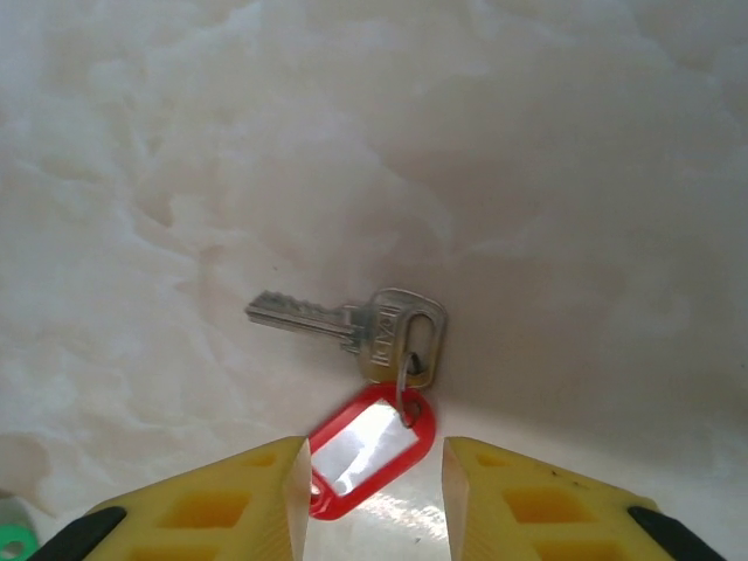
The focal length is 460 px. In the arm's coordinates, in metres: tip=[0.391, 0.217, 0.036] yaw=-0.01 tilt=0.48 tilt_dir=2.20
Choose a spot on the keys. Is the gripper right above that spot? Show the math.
Keys: at (351, 321)
Going straight down, the gripper lands at: (402, 421)
Offset right in the picture ~ -0.014 m
Offset up in the picture ~ 0.025 m
Picture right, in the arm's axes = (cos(yaw), sin(yaw)) = (cos(-0.01), sin(-0.01)) = (1.000, -0.010)
Picture up, in the arm's axes = (-sin(yaw), cos(yaw)) = (0.010, 1.000)
Move = offset right * picture right + offset up * picture up = -0.014 * (1.000, -0.010) + 0.025 * (0.010, 1.000) = (-0.014, 0.025) m
New position = tip + move = (0.391, 0.217) + (-0.014, 0.025) = (0.377, 0.242) m
Length of the move = sqrt((-0.014)**2 + 0.025**2) = 0.029 m
Lined up (within 0.02 m)? 0.029 >= 0.02, so no
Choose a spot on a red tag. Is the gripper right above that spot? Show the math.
Red tag: at (373, 441)
Going straight down, the gripper lands at: (402, 421)
Offset right in the picture ~ -0.008 m
Offset up in the picture ~ -0.006 m
Picture right, in the arm's axes = (cos(yaw), sin(yaw)) = (cos(-0.01), sin(-0.01)) = (1.000, -0.010)
Picture up, in the arm's axes = (-sin(yaw), cos(yaw)) = (0.010, 1.000)
Move = offset right * picture right + offset up * picture up = -0.008 * (1.000, -0.010) + (-0.006) * (0.010, 1.000) = (-0.008, -0.006) m
New position = tip + move = (0.391, 0.217) + (-0.008, -0.006) = (0.383, 0.211) m
Length of the move = sqrt((-0.008)**2 + (-0.006)**2) = 0.010 m
Lined up (within 0.02 m)? 0.010 < 0.02, so yes
